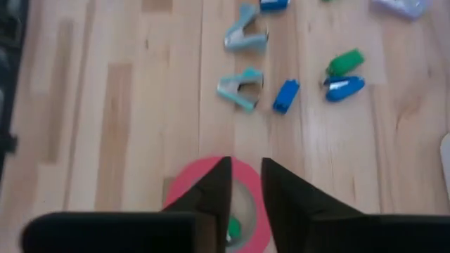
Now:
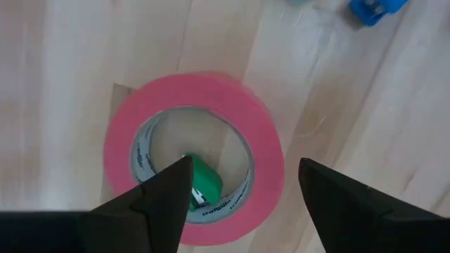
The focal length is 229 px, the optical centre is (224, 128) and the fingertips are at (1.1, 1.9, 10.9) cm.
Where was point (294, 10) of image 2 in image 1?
[250, 115]
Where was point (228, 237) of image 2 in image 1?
out of view
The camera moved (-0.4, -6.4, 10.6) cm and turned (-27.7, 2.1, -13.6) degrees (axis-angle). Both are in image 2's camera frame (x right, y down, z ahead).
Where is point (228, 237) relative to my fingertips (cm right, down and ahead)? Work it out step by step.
Same point in image 1: out of view, so can't triangulate
Depth ~ 15.7 cm
Right of the camera = (x - centre x) * depth / focal length = (228 - 224) * 15.7 / 229 = 0.3 cm
Down from the camera = (y - centre y) * depth / focal length = (237 - 128) * 15.7 / 229 = 7.5 cm
From the fingertips = (right, down, depth) - fingertips = (0.3, 7.5, 15.7) - (1.1, 1.9, 10.9) = (-0.8, 5.6, 4.8) cm
Between the fingers? no
